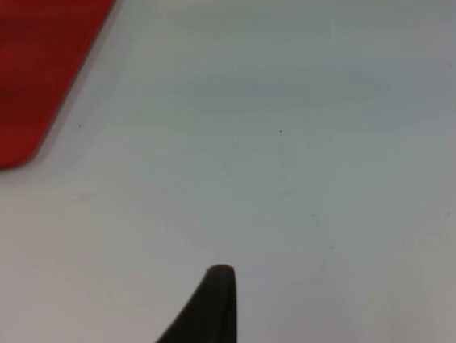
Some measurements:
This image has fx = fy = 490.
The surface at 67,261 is zero centimetres above the tabletop.
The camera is thirty-nine centimetres above the tabletop.
